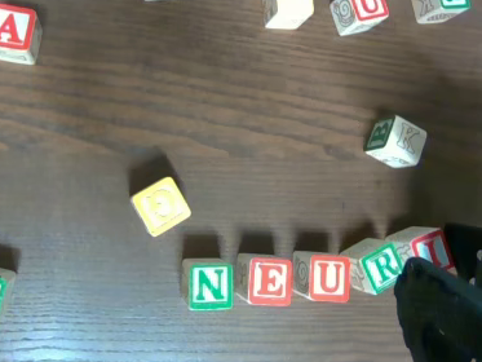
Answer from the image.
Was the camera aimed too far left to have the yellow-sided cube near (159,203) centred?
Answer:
no
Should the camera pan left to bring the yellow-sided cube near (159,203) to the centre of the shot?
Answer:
yes
